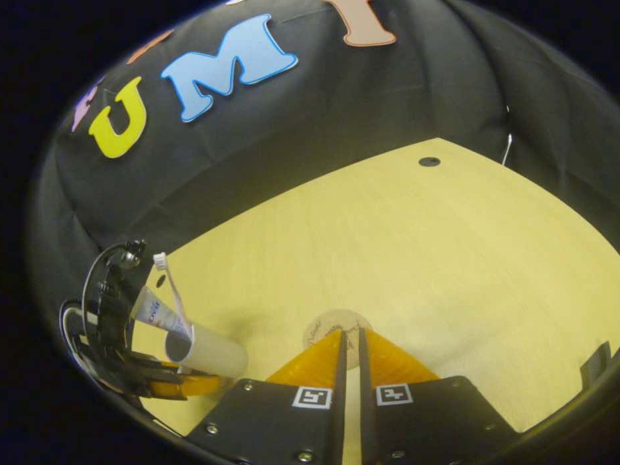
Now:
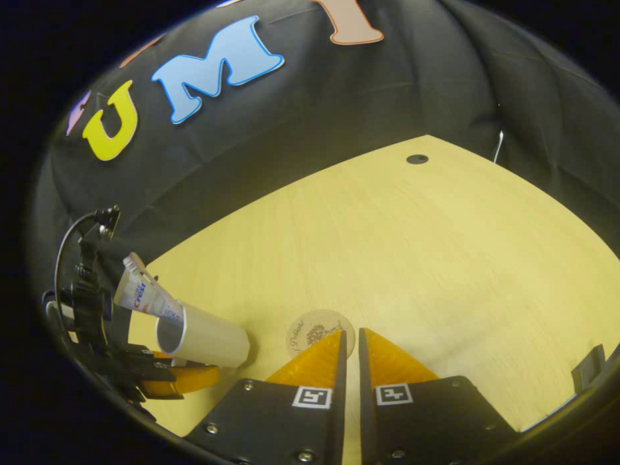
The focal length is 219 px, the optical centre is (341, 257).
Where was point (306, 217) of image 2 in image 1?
[320, 217]
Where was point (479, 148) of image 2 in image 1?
[488, 152]
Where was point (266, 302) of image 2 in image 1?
[281, 302]
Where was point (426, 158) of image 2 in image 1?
[437, 160]
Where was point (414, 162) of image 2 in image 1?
[426, 164]
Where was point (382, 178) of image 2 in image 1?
[395, 179]
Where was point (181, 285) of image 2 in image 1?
[191, 284]
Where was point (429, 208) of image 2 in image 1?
[443, 210]
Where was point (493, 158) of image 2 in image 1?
[502, 161]
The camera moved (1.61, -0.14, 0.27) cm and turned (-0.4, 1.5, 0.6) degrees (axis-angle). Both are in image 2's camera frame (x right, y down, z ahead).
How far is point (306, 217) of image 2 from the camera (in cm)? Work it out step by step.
In image 1: (320, 217)
Lens distortion: too large to triangulate
Estimated depth ≈ 43.3 cm
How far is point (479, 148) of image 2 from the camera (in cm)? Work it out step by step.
In image 1: (488, 152)
Lens distortion: too large to triangulate
Estimated depth ≈ 52.2 cm
